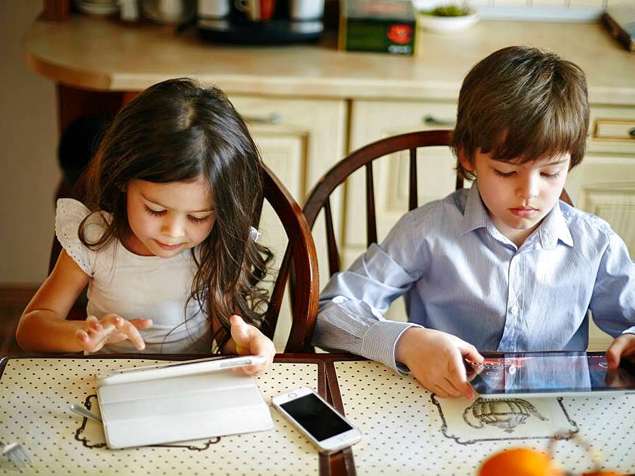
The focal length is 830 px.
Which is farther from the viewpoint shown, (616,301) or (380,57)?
(380,57)

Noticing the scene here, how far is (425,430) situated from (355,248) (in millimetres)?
1296

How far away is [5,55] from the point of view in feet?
8.40

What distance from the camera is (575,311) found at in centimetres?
141

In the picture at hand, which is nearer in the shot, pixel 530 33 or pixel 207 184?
pixel 207 184

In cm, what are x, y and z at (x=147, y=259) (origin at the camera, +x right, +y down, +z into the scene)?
(-29, 4, 140)

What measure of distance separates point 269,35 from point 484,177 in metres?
1.13

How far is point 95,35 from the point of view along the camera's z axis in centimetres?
231

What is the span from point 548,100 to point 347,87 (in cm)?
89

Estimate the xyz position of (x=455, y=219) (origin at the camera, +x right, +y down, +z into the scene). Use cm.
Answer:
(24, -3, 143)

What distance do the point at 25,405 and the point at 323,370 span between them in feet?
1.31

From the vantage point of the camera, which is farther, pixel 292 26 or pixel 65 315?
pixel 292 26

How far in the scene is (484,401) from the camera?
1112mm

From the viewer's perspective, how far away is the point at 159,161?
1194 millimetres

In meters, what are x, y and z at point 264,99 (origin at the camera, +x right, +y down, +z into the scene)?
(-0.13, -0.35, 2.12)

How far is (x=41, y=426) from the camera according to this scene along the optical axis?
1.03 meters

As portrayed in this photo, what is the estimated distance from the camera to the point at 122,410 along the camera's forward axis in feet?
3.44

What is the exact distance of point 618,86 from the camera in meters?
2.09

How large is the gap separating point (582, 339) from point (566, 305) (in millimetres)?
111

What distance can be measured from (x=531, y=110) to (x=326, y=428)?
0.57 metres

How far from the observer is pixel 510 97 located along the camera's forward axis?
1259 millimetres

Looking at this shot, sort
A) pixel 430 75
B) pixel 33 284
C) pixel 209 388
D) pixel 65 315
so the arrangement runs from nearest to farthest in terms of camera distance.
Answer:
pixel 209 388 < pixel 65 315 < pixel 430 75 < pixel 33 284

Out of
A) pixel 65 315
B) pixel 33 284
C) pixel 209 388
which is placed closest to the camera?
pixel 209 388
